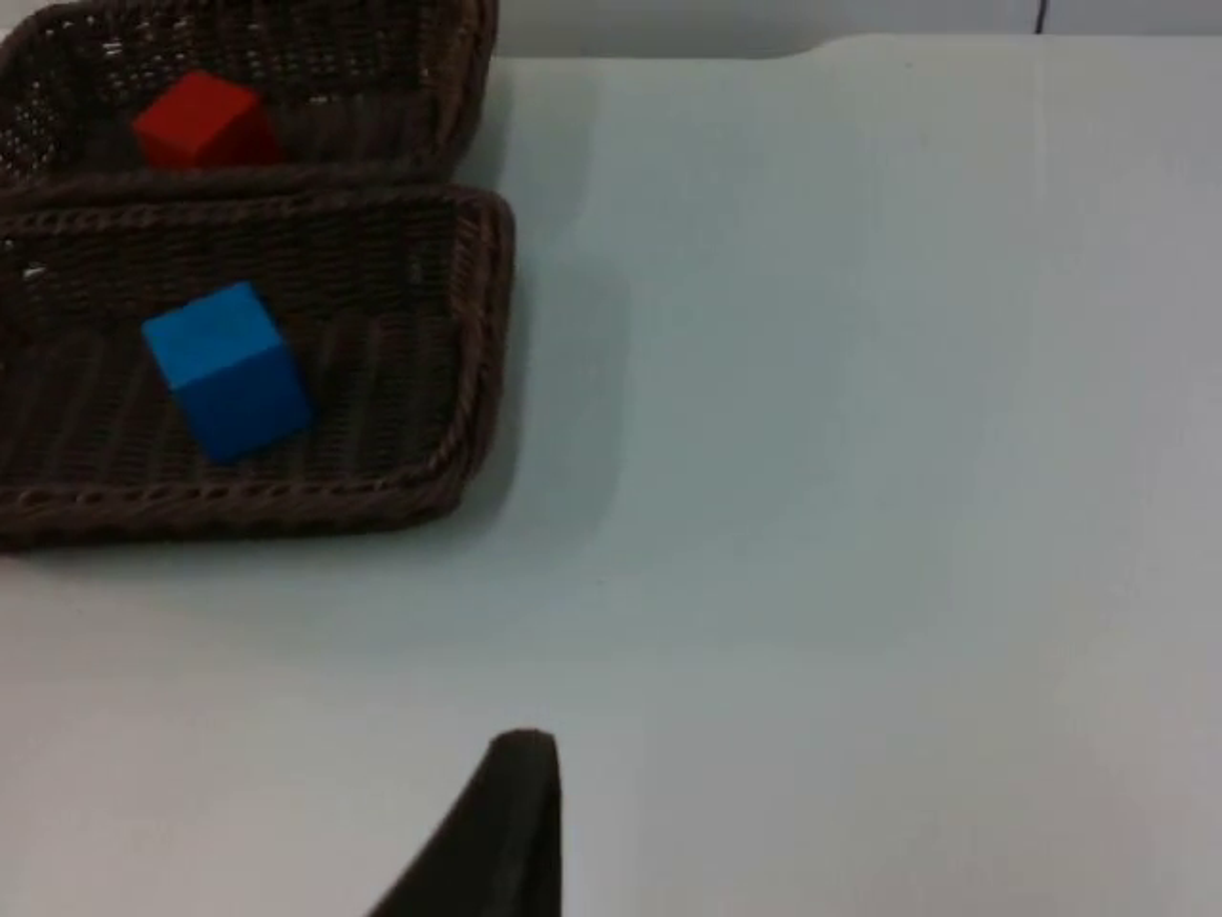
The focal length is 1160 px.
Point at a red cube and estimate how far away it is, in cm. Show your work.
Pixel: (205, 123)
Edge pixels: (134, 123), (265, 115)
Size in pixels = √((265 - 134)² + (123 - 115)²) = 131 px
Actual size ≈ 6.7 cm
Distance from the camera = focal length × actual size / size in pixels = 1160 × 6.7 / 131 = 59.3 cm
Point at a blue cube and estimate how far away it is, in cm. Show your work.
Pixel: (218, 348)
Edge pixels: (195, 301), (267, 444)
Size in pixels = √((267 - 195)² + (444 - 301)²) = 160 px
Actual size ≈ 7.0 cm
Distance from the camera = focal length × actual size / size in pixels = 1160 × 7.0 / 160 = 50.8 cm
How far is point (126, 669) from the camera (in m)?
0.474
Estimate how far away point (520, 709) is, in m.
0.442
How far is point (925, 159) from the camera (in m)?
0.636
